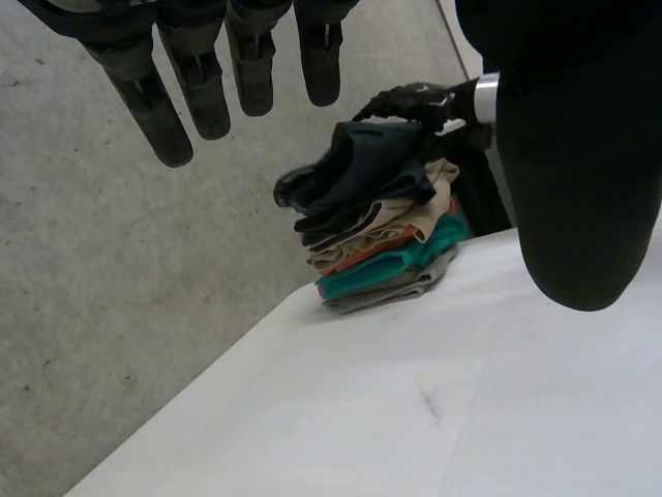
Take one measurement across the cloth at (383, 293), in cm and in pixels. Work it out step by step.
Physical span ≈ 19.0 cm
Opposite edges: (341, 312), (449, 265)
Span in pixels = √((449 - 341)² + (312 - 265)²) = 118 px
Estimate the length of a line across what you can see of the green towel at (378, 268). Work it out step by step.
Physical span ≈ 26.9 cm
Opposite edges: (322, 297), (464, 225)
Span in pixels = √((464 - 322)² + (297 - 225)²) = 159 px
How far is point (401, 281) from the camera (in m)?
0.60
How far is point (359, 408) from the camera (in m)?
0.42
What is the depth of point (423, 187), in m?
0.59
